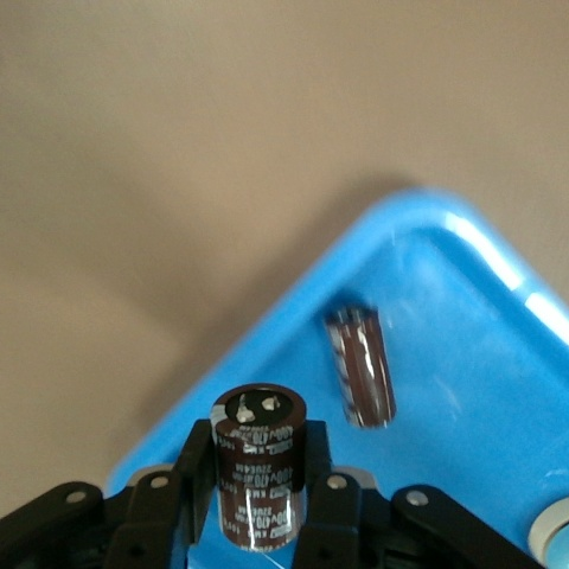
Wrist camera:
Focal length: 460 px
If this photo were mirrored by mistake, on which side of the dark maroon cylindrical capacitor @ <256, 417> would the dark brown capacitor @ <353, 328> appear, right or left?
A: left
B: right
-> A
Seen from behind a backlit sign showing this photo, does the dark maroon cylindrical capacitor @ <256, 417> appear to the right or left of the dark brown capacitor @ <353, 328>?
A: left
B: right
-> B
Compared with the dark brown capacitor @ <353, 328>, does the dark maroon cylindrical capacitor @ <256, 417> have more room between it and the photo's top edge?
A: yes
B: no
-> A
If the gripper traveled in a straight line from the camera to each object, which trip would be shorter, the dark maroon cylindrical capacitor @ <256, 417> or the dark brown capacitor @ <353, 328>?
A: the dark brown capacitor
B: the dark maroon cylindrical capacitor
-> B
